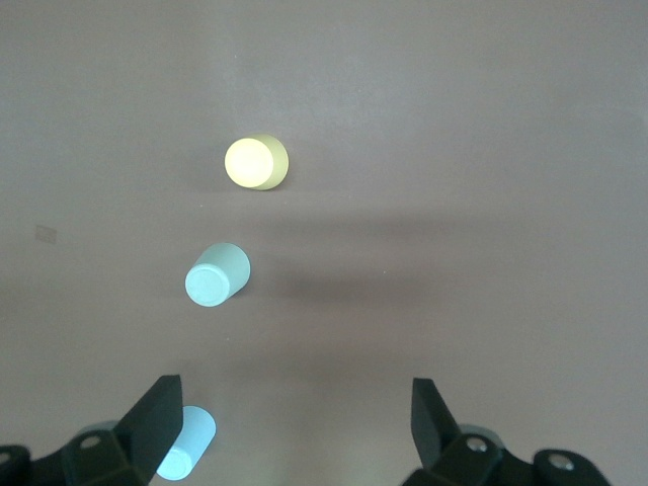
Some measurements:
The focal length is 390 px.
How about the light blue cup at (219,273), does it exceed 6 inches across?
Answer: No
Check the length of the light blue cup at (219,273). Measure in inches. Just the number.
Answer: 3.9
How far is the light blue cup at (219,273) from me, looking through this camera in inches? Just the number.
Answer: 19.1
